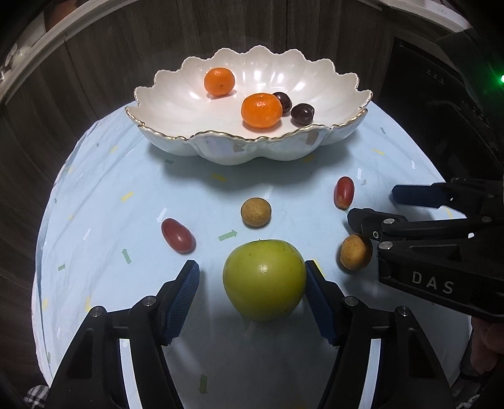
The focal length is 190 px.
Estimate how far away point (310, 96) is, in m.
0.243
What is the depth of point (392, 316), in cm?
5.6
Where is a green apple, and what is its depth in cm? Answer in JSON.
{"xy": [265, 273], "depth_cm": 8.8}
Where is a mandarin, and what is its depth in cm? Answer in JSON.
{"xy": [261, 109], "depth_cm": 18.4}
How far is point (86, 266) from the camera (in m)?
0.133
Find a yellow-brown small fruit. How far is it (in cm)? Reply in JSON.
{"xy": [356, 254], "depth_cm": 11.4}
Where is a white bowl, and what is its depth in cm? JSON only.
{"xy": [181, 118], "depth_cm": 22.8}
